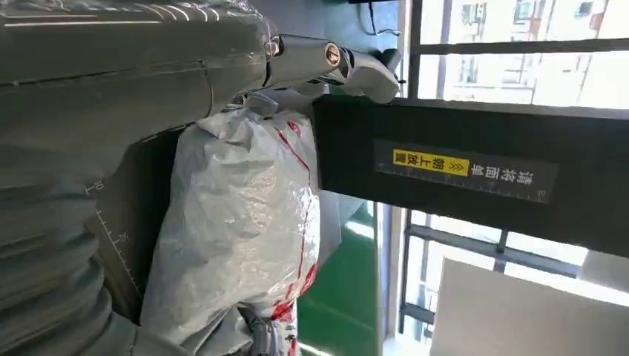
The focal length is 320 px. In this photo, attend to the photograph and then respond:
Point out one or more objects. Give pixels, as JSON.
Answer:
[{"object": "parcel", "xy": [238, 223]}]

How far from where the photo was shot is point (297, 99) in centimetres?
34.8

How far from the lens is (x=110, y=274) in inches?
8.20
